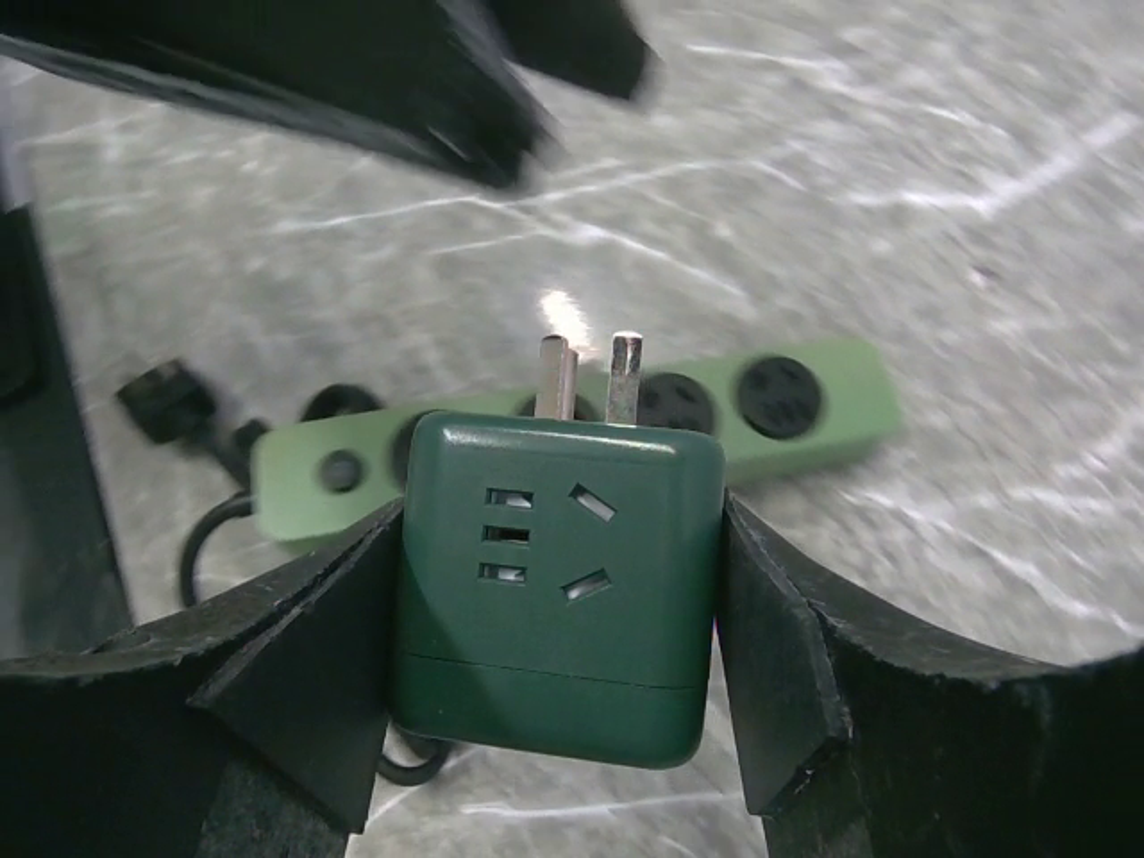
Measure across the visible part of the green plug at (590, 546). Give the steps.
True size ~ 5.3 cm
Opposite edges: (405, 531), (715, 557)
Apparent size = sqrt((715 - 405)**2 + (557 - 531)**2) = 311 px
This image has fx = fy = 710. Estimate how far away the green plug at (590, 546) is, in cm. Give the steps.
Distance = focal length * true size / apparent size = 710 * 5.3 / 311 = 12.1 cm
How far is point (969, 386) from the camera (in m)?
0.311
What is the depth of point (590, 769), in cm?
27.3
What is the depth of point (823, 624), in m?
0.081
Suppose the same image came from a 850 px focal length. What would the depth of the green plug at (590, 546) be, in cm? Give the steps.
Distance = focal length * true size / apparent size = 850 * 5.3 / 311 = 14.5 cm
